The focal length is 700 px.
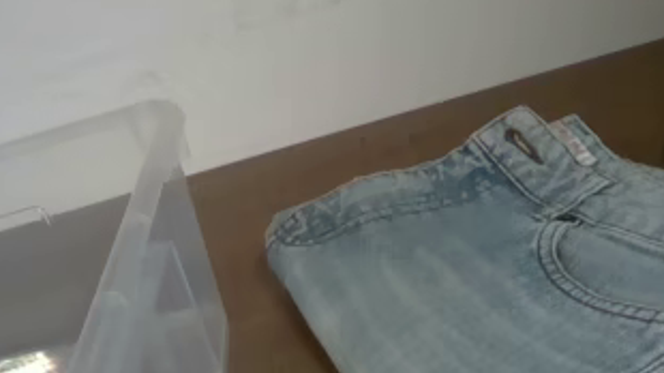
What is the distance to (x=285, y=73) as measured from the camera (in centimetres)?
60.2

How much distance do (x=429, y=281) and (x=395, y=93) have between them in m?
0.30

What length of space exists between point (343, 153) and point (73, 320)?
0.850 feet

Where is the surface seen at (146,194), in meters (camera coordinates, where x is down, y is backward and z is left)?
(0.003, -0.276, 0.074)

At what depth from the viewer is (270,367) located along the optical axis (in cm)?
37.4

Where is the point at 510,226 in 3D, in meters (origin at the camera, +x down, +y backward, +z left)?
(0.022, -0.382, -0.097)

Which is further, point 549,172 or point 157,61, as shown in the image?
point 157,61

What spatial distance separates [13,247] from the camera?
16.17 inches

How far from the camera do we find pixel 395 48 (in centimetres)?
60.5

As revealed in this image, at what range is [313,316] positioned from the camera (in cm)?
36.8

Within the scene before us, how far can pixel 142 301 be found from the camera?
22.8 centimetres

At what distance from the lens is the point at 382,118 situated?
2.073ft

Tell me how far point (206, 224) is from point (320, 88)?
160mm

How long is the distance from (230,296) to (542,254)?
19.7 cm

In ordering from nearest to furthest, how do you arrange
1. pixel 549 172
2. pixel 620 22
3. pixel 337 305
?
pixel 337 305 → pixel 549 172 → pixel 620 22

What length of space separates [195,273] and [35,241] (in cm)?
11.2

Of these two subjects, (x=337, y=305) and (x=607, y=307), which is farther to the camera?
(x=337, y=305)

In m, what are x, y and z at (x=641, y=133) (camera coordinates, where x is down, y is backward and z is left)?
(-0.037, -0.500, -0.218)

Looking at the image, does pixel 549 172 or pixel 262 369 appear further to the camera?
pixel 549 172

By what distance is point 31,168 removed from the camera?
38.9cm

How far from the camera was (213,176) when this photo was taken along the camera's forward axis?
24.23 inches

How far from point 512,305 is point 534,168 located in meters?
0.11

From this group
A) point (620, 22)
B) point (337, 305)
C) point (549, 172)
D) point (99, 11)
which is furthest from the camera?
point (620, 22)
